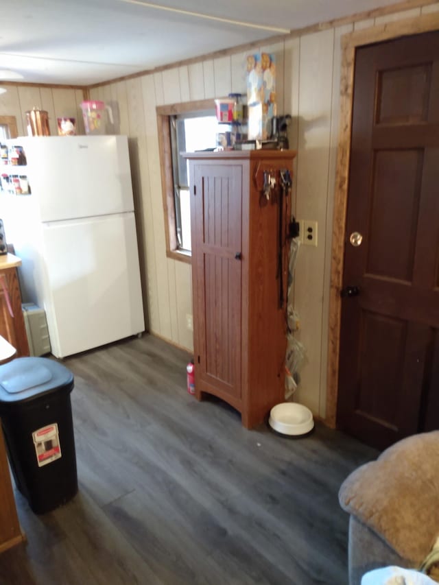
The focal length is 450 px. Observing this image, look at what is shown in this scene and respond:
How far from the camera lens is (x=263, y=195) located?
2.28 meters

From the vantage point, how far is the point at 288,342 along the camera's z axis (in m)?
2.74

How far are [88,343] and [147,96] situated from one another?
1.99 meters

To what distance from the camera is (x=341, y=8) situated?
1941 mm

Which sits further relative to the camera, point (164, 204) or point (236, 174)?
point (164, 204)

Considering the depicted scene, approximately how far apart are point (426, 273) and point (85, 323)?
101 inches

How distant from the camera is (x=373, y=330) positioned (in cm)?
231

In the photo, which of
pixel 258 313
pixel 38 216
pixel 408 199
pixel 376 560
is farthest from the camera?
pixel 38 216

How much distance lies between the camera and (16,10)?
185 centimetres

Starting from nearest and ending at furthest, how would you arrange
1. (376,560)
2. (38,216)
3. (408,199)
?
(376,560) < (408,199) < (38,216)

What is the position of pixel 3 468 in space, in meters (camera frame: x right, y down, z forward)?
(-0.87, 0.71, 1.81)

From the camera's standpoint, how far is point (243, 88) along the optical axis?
8.74 ft

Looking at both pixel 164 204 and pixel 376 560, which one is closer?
pixel 376 560

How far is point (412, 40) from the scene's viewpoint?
1.86 meters

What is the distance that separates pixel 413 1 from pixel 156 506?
246 cm

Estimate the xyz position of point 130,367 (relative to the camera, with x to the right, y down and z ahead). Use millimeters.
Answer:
(-687, 584, 3453)

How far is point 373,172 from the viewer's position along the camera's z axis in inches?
83.7

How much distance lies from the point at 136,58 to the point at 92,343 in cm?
214

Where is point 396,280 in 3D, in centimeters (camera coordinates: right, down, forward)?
(85, -6, 215)

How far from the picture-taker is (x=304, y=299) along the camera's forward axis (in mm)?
2619

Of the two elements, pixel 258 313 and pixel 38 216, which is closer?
pixel 258 313

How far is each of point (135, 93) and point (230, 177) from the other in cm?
166

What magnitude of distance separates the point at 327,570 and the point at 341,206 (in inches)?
64.2
